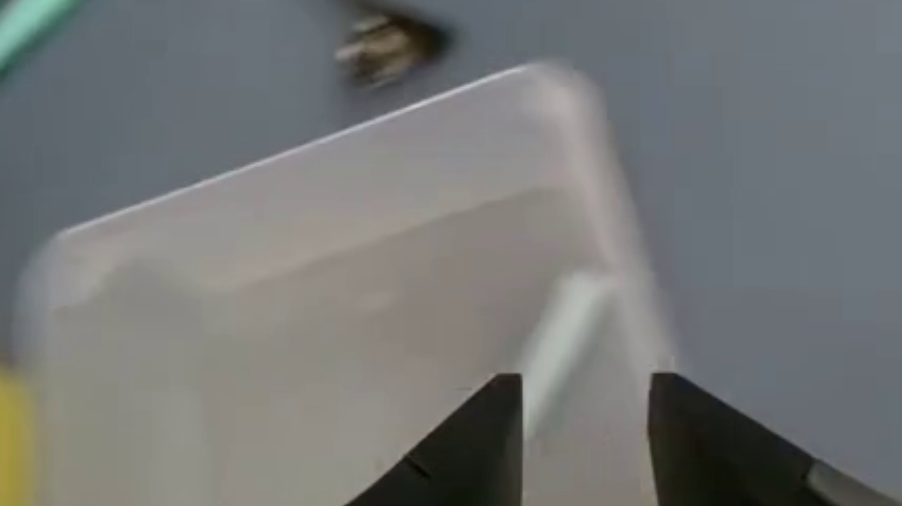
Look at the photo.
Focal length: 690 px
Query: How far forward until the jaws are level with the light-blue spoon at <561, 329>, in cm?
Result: 12.8 cm
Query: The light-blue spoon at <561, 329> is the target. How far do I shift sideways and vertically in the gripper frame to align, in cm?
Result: 0.3 cm to the left, 4.0 cm down
